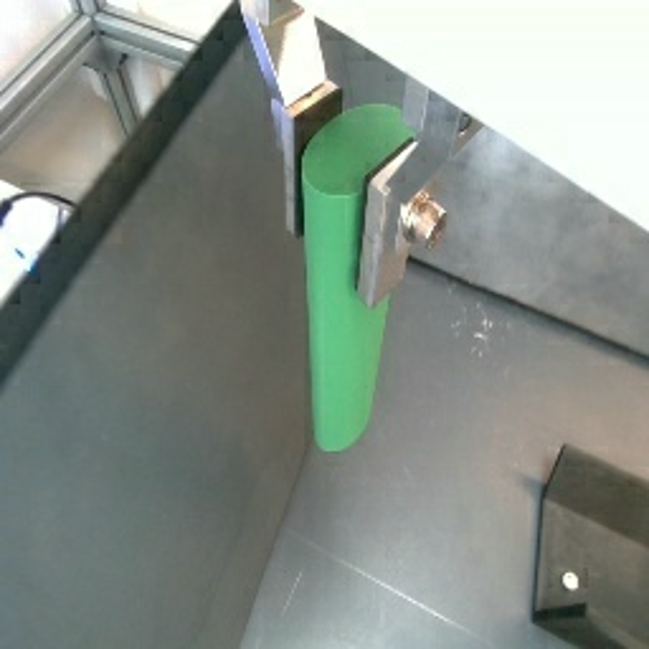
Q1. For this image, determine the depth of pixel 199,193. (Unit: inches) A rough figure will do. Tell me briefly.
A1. The camera is separated from pixel 199,193 by 12 in.

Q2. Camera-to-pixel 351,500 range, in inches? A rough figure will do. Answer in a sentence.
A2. The distance between the camera and pixel 351,500 comes out to 14 in.

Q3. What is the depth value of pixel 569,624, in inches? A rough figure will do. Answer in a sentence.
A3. From the viewpoint of this photo, pixel 569,624 is 11 in away.

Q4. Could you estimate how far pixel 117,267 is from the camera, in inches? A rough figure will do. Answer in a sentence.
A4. The distance between the camera and pixel 117,267 comes out to 10 in.

